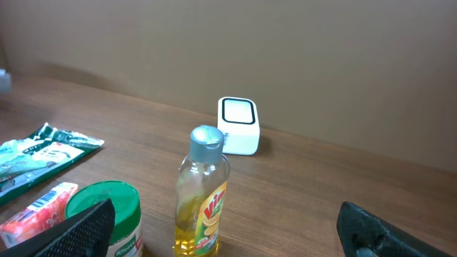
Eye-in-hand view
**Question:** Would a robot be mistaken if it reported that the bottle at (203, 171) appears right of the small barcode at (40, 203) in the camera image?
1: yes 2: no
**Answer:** 2

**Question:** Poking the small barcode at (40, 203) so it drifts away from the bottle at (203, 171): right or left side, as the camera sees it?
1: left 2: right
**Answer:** 2

